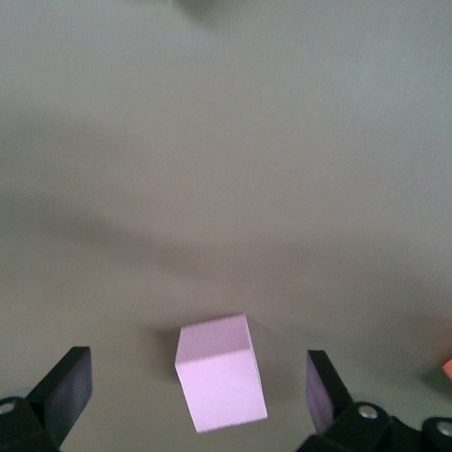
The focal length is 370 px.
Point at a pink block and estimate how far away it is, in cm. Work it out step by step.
Pixel: (216, 364)
Opposite edges: (206, 322), (229, 424)
Apparent size = √((229 - 206)² + (424 - 322)²) = 105 px
Physical size ≈ 8.4 cm
Distance from the camera = focal length × physical size / apparent size = 370 × 8.4 / 105 = 29.6 cm
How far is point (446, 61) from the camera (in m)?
0.26
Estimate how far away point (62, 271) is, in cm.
32.4
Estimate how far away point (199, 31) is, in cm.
26.1
